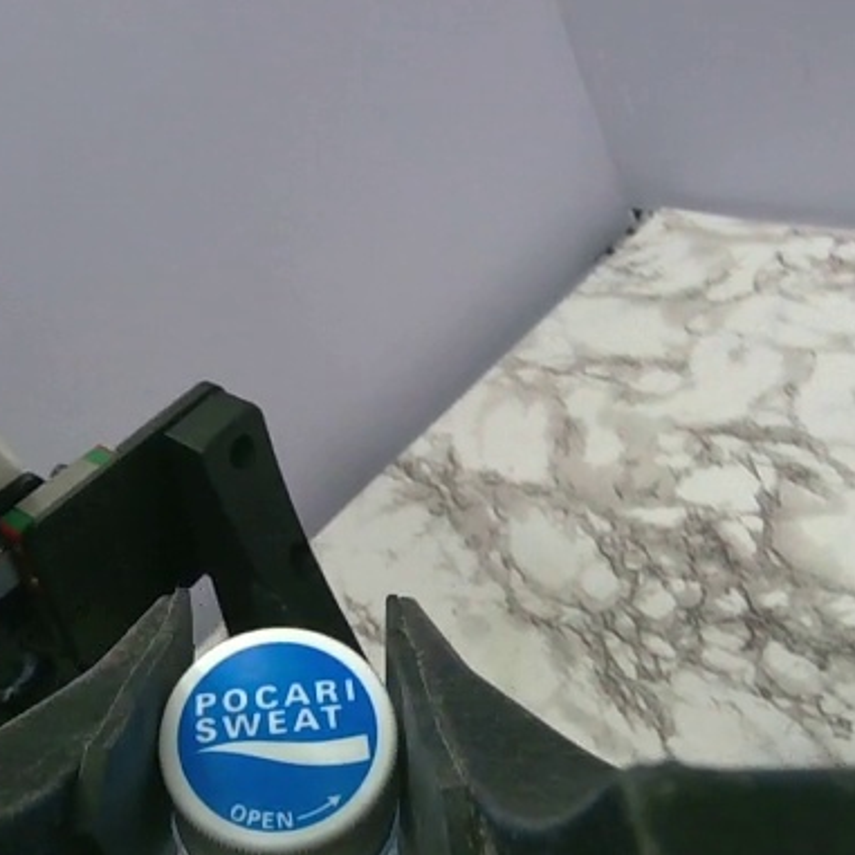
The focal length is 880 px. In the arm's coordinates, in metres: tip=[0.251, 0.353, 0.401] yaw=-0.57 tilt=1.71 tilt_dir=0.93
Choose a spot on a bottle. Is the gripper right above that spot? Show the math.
Bottle: at (277, 728)
Going straight down, the gripper lands: below the picture
Error right in the picture ≈ 0.008 m
Error up in the picture ≈ -0.035 m, after correcting for the viewing angle (in raw pixels, the point is above the landing spot)
Picture right, in the arm's axes = (cos(yaw), sin(yaw)) = (cos(-0.57), sin(-0.57)) = (0.842, -0.540)
Picture up, in the arm's axes = (-sin(yaw), cos(yaw)) = (0.540, 0.842)
Move = error right · picture right + error up · picture up = 0.008 · (0.842, -0.540) + (-0.035) · (0.540, 0.842) = (-0.012, -0.034) m
New position = tip + move = (0.251, 0.353) + (-0.012, -0.034) = (0.239, 0.319) m
Distance to move = √((-0.012)² + (-0.034)²) = 0.036 m
Lined up (within 0.02 m)? 0.036 ≥ 0.02, so no
